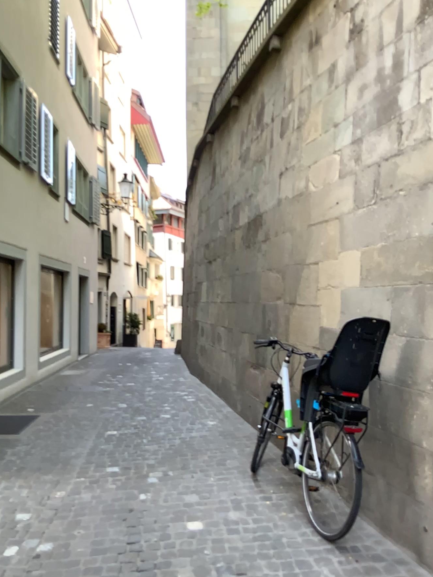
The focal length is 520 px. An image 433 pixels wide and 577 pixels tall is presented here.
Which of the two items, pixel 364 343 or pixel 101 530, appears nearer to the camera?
pixel 364 343

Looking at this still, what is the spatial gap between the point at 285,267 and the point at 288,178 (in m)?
0.84

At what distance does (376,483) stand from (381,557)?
462 millimetres

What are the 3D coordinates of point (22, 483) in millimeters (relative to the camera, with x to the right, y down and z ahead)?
(-1513, 1524, 4028)

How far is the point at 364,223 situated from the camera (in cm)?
348

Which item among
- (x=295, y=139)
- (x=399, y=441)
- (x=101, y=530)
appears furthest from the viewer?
(x=295, y=139)

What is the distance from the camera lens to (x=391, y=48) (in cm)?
326

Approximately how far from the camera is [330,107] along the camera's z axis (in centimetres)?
410

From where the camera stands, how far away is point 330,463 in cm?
327

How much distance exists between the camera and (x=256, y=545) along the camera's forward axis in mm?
2984

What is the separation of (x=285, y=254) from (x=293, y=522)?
7.93 feet

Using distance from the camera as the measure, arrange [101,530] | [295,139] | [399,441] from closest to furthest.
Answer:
[399,441]
[101,530]
[295,139]

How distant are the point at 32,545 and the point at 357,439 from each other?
207cm

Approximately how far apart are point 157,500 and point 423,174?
277 centimetres

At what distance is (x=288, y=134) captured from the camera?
4991 millimetres

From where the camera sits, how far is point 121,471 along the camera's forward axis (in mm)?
4257

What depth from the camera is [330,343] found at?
381 centimetres

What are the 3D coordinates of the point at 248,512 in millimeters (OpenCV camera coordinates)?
(214, 1485, 3396)

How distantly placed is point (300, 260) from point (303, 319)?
1.71 ft

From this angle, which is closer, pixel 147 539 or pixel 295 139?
pixel 147 539

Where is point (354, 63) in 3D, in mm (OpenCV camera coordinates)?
(997, -1626, 3743)

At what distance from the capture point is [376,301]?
3295mm

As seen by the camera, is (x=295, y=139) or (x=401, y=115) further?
(x=295, y=139)
